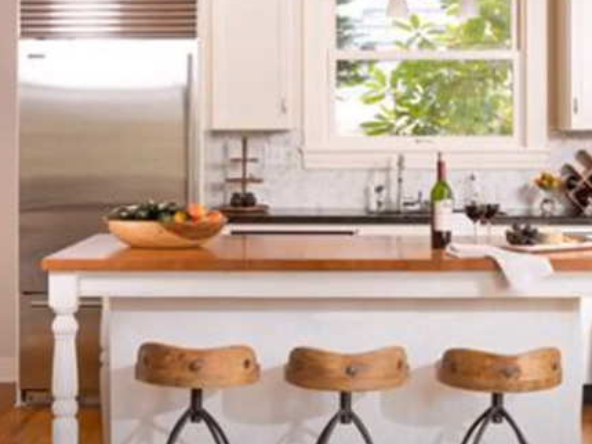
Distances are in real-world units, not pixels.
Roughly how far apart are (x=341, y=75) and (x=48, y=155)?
1783 mm

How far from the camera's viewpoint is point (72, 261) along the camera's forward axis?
3479 mm

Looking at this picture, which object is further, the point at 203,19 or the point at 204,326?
the point at 203,19

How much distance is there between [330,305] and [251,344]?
0.29 metres

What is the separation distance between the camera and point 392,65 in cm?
656

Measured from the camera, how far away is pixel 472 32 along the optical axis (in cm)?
654

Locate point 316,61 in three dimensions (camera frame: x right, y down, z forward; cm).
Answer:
(12, -93, 646)

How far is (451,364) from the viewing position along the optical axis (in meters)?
3.41

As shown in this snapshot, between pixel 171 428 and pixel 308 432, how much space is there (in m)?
0.46

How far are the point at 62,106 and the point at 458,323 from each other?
2.92 m

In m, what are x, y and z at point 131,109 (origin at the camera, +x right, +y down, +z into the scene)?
(-0.86, -0.59, 5.85)

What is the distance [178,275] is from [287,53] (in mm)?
2942

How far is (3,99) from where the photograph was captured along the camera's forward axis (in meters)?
6.51

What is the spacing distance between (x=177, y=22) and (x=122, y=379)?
8.85 ft

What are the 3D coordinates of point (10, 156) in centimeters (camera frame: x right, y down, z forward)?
(-167, -38, 653)

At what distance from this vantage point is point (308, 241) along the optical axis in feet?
13.4

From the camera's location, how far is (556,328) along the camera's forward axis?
145 inches

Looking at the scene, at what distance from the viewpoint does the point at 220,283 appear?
351 centimetres

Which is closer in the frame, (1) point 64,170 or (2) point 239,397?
(2) point 239,397

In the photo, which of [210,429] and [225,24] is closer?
[210,429]

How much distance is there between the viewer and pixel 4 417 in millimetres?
5640
